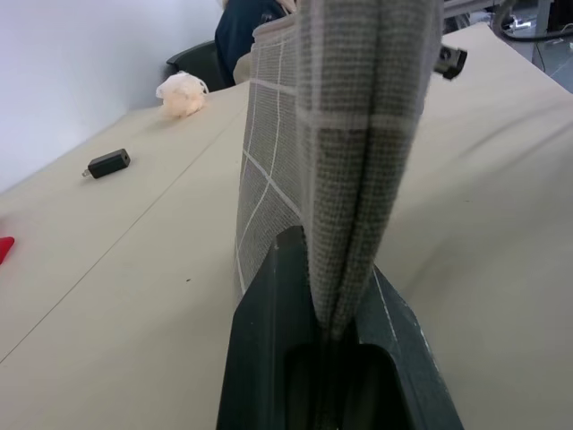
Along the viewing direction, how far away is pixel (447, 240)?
approx. 20.7 centimetres
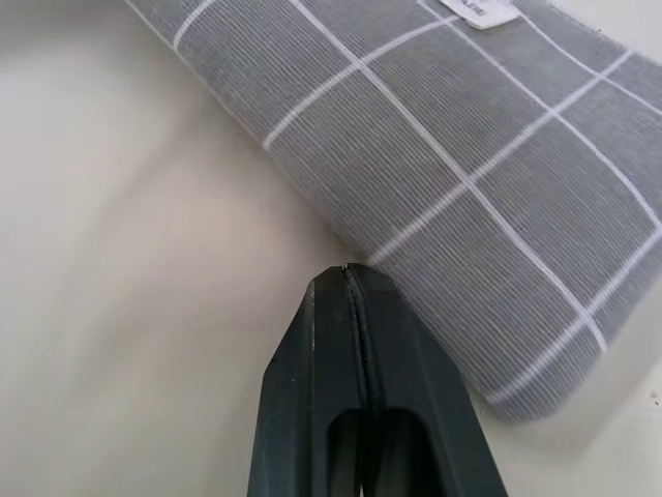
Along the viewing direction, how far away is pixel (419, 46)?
approx. 10.0 centimetres
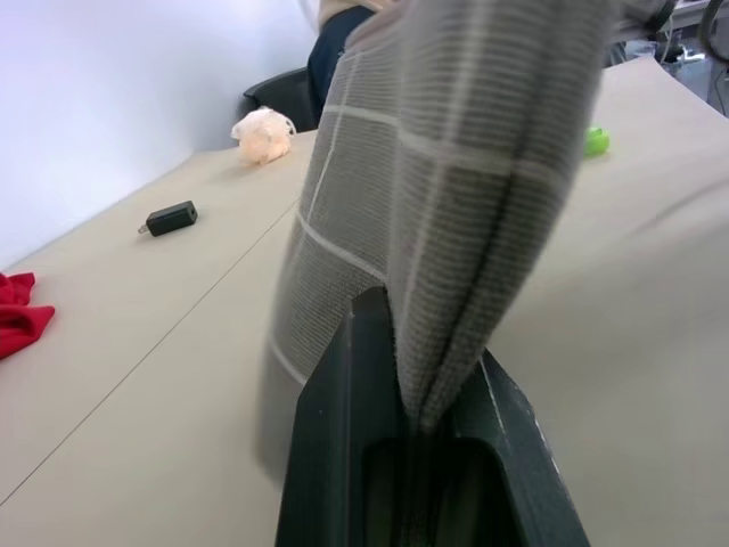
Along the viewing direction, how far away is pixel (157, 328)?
approx. 33.4 centimetres
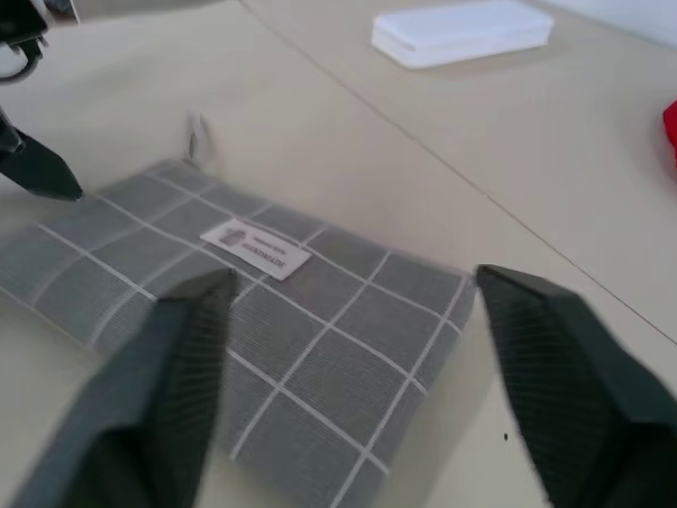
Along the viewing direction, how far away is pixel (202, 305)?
approx. 7.7 centimetres
